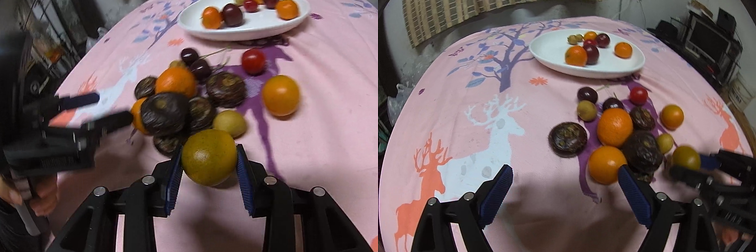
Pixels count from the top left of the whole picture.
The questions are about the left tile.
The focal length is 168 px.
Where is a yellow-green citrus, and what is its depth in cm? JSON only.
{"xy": [209, 157], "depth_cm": 10.0}
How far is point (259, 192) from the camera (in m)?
0.07
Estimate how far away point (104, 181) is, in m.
0.15
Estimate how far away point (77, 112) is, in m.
0.26
